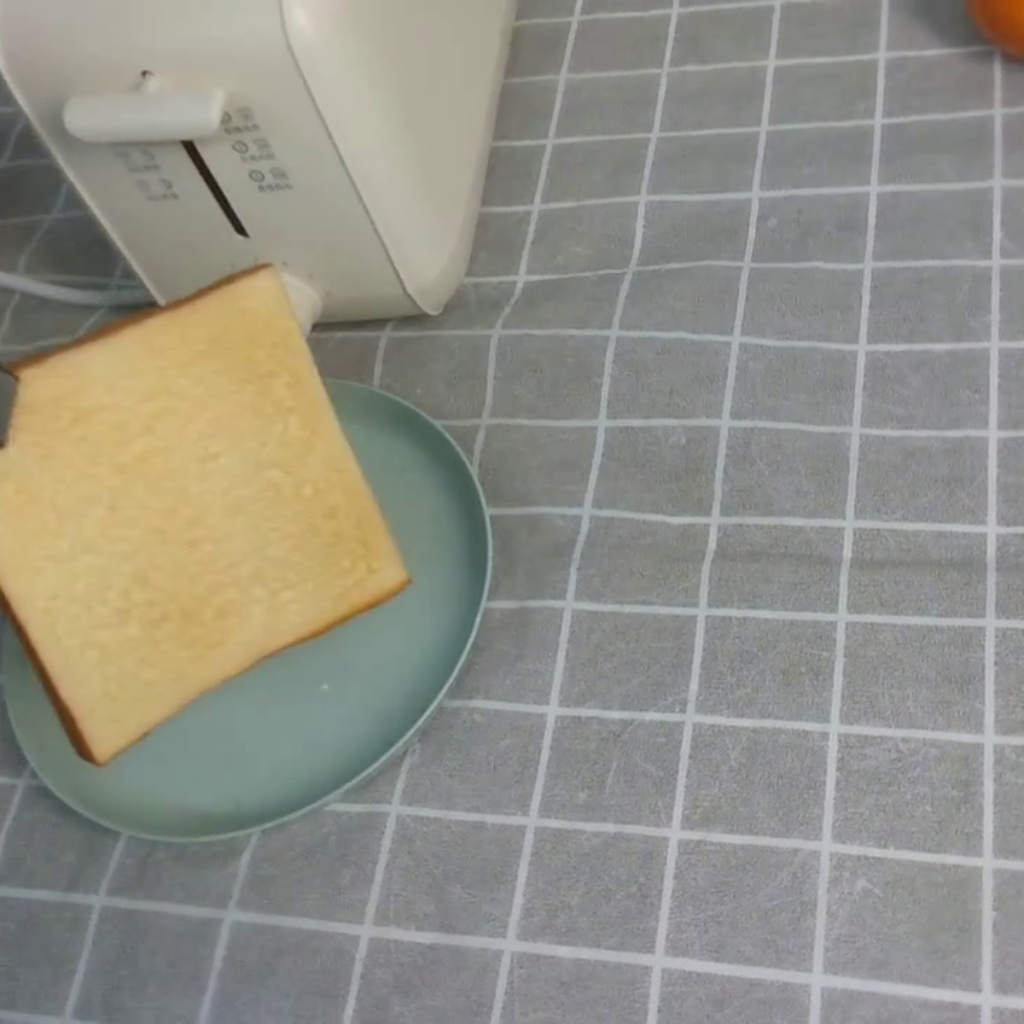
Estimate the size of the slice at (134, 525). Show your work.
Actual size ≈ 11.6 cm
Endpoints: (0, 598), (334, 417)
Size in pixels = sqrt((334 - 0)^2 + (598 - 417)^2) = 380 px
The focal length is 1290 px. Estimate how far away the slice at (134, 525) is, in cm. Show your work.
Distance = focal length * actual size / size in pixels = 1290 * 11.6 / 380 = 39.4 cm
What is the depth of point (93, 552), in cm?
39.7
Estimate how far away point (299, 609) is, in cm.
43.9
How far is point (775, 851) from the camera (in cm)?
41.6
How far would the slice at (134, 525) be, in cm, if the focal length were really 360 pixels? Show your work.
Distance = focal length * actual size / size in pixels = 360 * 11.6 / 380 = 11.0 cm
